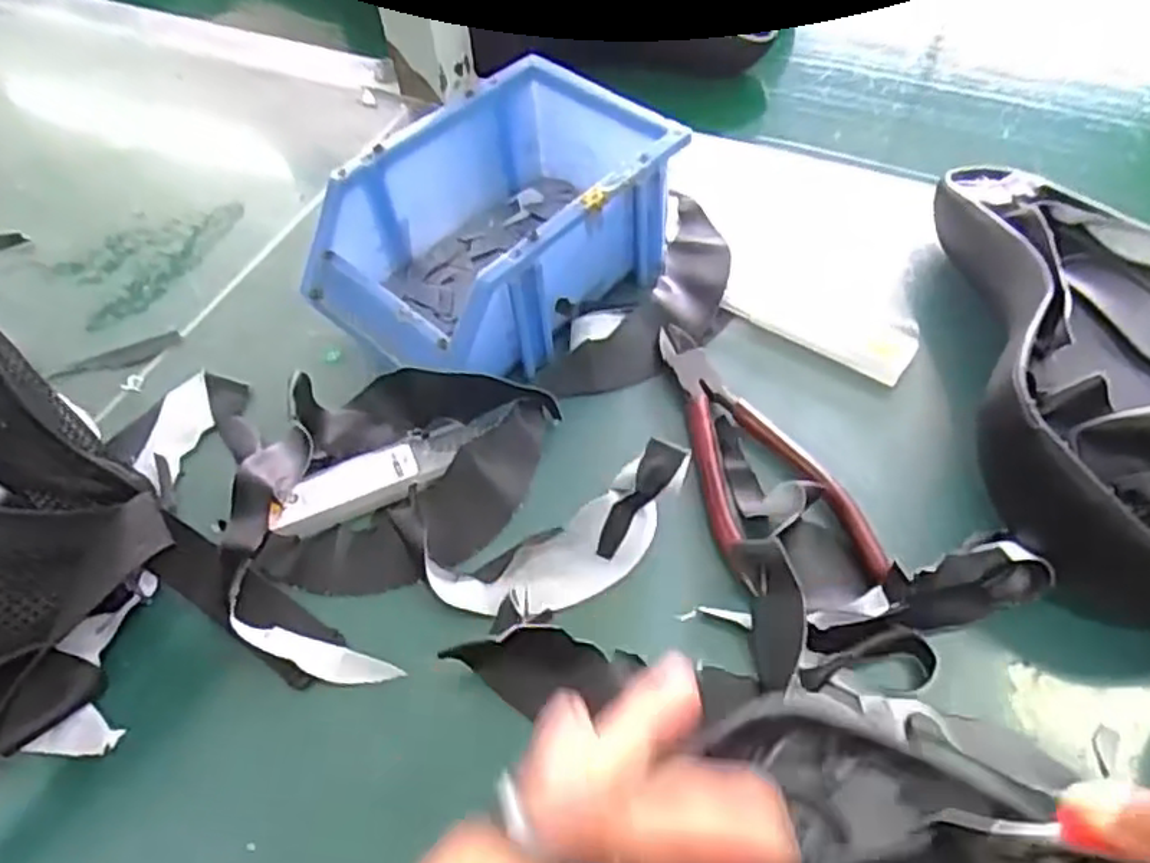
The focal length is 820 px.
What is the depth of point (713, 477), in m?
0.372
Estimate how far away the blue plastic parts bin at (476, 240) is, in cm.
43.2
